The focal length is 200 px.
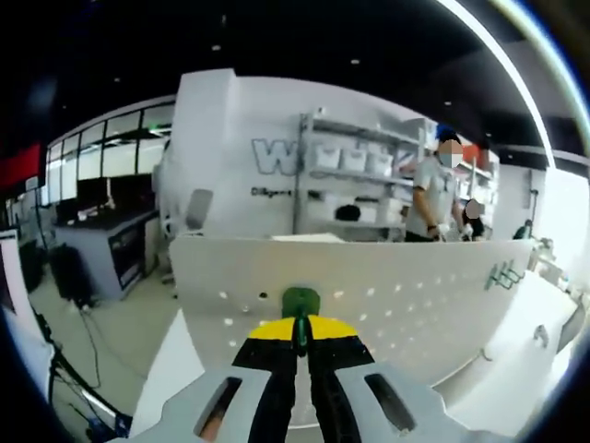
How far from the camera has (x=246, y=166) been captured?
2390 mm

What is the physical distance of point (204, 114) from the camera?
6.229ft

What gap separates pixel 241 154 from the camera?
2.337 m

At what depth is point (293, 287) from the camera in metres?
0.124

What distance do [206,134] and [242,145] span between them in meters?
0.504

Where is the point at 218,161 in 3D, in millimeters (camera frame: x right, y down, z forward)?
(-926, -751, 2102)

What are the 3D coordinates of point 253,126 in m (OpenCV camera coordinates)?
(-0.572, -1.273, 2.261)

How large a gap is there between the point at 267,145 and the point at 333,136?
2.896 ft

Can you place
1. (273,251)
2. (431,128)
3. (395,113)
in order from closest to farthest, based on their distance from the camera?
(273,251)
(431,128)
(395,113)

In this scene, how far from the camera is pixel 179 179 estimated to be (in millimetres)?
2039

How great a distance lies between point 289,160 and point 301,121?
56.3 centimetres

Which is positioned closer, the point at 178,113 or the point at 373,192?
the point at 178,113

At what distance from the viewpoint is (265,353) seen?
0.071 metres

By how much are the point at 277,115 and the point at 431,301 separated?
2.628 metres

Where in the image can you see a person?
[432, 194]

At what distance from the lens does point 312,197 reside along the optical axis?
2.623m

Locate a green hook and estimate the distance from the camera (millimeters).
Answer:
[301,303], 118 millimeters

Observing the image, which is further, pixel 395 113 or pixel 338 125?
pixel 395 113

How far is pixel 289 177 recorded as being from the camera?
2517 millimetres
